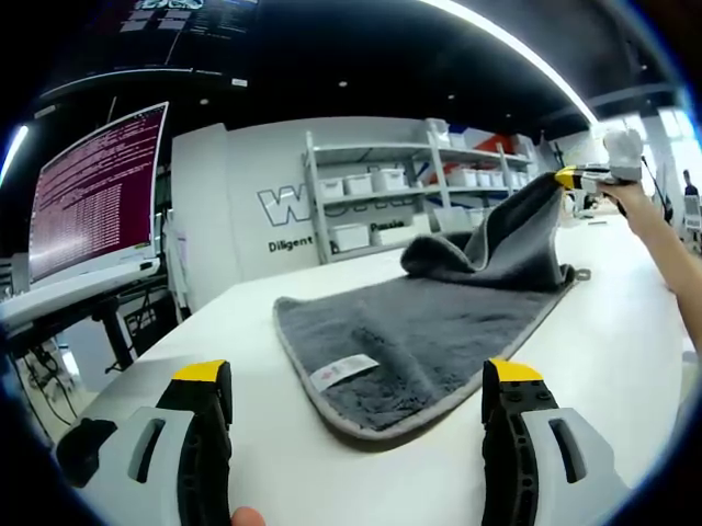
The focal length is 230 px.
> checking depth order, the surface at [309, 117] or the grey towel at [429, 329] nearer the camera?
the grey towel at [429, 329]
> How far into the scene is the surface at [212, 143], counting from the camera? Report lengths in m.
2.144 m
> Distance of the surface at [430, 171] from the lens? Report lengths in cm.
326.2 cm
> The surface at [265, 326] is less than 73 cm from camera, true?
yes
